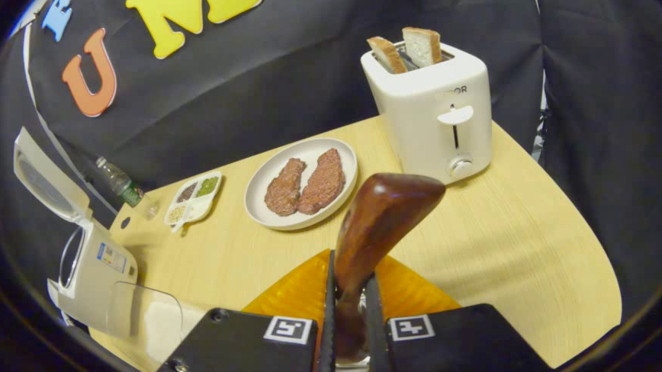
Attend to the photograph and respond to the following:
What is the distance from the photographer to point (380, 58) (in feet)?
0.94

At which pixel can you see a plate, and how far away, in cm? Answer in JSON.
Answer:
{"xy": [301, 181], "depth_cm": 41.4}

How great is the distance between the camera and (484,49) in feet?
1.51

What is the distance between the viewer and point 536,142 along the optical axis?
68.0cm

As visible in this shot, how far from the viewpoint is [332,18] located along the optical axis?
0.43 m

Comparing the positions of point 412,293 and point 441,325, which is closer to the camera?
point 441,325

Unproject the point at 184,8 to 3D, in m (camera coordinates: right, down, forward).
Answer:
(-0.389, -0.488, 0.374)

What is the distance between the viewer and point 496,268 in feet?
0.62

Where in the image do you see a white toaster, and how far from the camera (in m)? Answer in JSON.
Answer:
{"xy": [435, 109], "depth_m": 0.209}

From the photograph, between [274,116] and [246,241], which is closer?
[246,241]

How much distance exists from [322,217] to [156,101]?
63.4 cm

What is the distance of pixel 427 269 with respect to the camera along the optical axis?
0.735ft

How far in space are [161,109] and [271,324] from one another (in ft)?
2.47

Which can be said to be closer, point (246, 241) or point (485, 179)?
point (485, 179)

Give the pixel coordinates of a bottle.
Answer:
[118, 181]

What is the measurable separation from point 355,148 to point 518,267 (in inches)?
13.26

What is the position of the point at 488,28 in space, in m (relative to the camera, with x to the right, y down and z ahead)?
(0.416, -0.453, 0.412)

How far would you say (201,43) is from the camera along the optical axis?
1.491ft

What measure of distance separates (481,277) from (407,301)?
15.7cm

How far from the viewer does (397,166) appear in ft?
1.16
